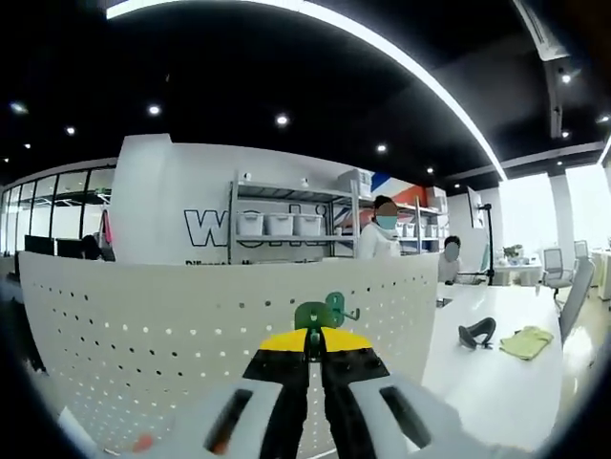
I'd like to know the distance between pixel (355, 178) and the small hook at (321, 313). Report lengths in cm. Format: JSON -> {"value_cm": 285}
how about the small hook at (321, 313), is it farther than 6 cm from the camera
Format: JSON -> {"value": true}
Work out which of pixel (465, 283) and pixel (355, 178) is closer to the camera. Format: JSON -> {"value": "pixel (465, 283)"}
Which is at a greater distance from the camera, pixel (435, 230) or pixel (149, 326)? Format: JSON -> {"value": "pixel (435, 230)"}
In this picture, how far from the camera is pixel (254, 195)? Report lengths in cm. Format: JSON -> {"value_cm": 242}
How far back from the lens is pixel (231, 174)? Report lengths in cm. Format: JSON -> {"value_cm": 245}
Can you tell if pixel (170, 141) is more than 80 cm away from the camera? Format: JSON -> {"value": true}
How much is the distance from pixel (170, 141) to pixel (435, 230)? Report lengths in cm. Format: JSON -> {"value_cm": 474}
